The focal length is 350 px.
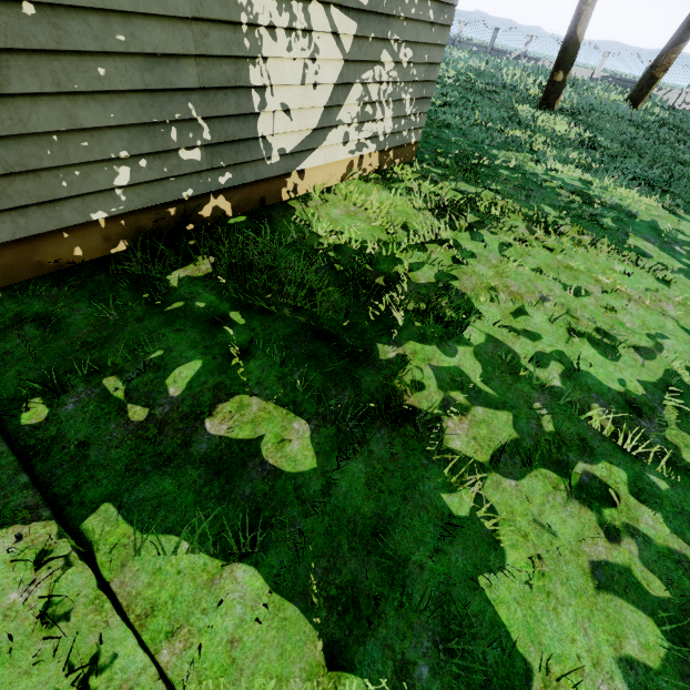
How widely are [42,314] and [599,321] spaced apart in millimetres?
5597

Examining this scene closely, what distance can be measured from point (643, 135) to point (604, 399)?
53.5ft

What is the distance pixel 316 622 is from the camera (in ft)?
5.80

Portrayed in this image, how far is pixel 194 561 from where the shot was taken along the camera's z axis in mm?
1866

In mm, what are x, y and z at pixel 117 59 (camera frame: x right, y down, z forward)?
(-1830, -2291, 2830)

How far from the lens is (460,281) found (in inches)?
170

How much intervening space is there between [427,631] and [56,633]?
173 centimetres

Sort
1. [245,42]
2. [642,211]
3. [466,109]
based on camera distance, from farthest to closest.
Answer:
[466,109]
[642,211]
[245,42]

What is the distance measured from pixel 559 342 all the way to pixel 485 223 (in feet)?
8.67

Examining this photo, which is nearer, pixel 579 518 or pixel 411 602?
pixel 411 602

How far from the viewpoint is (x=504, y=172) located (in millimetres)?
7876

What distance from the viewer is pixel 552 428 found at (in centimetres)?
290

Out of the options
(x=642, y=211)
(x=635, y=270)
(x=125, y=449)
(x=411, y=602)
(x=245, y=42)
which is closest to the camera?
(x=411, y=602)

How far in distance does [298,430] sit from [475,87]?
20.5 meters

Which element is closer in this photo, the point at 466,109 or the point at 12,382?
the point at 12,382

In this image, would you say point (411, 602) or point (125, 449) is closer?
point (411, 602)

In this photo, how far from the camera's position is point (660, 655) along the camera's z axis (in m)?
1.91

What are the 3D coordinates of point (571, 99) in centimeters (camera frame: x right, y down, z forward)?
(1136, -1232, 1791)

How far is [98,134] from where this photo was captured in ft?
9.83

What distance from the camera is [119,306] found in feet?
10.2

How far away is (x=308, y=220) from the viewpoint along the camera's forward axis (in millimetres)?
4539

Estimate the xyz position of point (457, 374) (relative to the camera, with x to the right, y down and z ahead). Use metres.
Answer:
(1.00, 0.26, 3.17)

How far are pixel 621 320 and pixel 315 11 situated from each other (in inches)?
196
